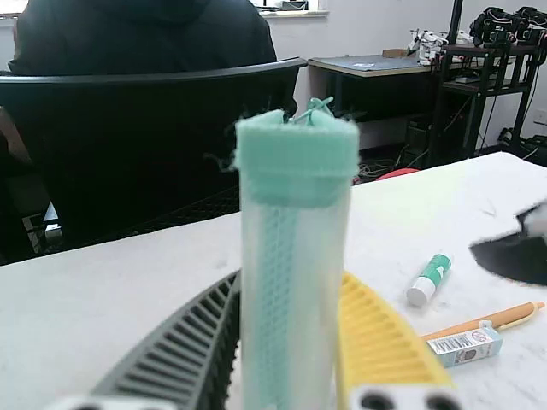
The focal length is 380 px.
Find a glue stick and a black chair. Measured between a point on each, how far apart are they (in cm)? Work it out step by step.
Glue stick: pixel (428, 278), depth ≈ 38.3 cm
Black chair: pixel (155, 145), depth ≈ 64.2 cm
Offset in the image plane ≈ 39.0 cm
Depth offset = 64.2 − 38.3 = 25.9 cm
Total distance = √(offset in the image plane² + depth offset²) = √(39.0² + 25.9²) = 46.8 cm
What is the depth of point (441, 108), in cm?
215.6
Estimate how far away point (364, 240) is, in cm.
48.6
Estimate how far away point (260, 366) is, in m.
0.12
